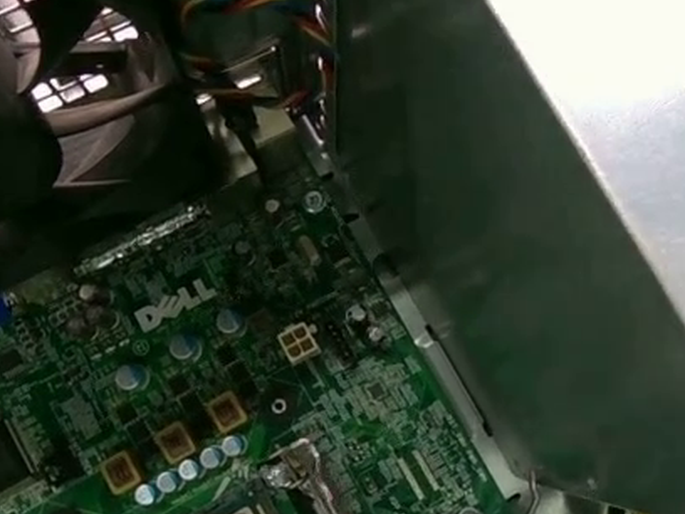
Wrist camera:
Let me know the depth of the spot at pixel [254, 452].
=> 21 cm
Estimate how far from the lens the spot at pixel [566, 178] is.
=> 10 cm
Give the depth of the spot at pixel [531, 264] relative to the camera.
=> 12 cm
